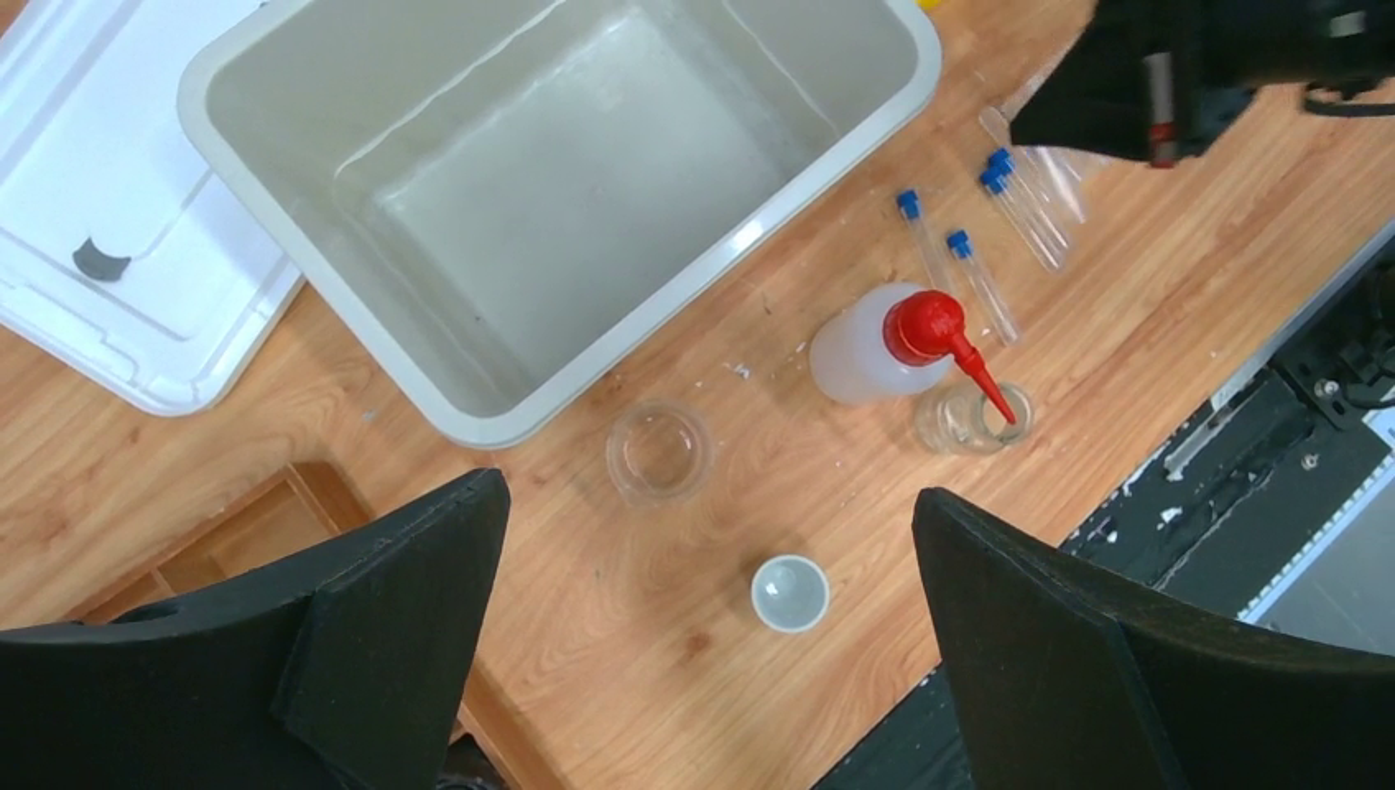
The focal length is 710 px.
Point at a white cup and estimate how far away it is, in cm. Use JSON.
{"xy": [787, 583], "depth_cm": 42.5}
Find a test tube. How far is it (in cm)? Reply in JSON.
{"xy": [961, 246], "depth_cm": 46.5}
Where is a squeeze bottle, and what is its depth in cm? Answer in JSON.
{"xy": [889, 344], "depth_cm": 34.5}
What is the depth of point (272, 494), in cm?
39.9
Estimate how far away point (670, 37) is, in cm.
46.2
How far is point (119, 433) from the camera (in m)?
0.420
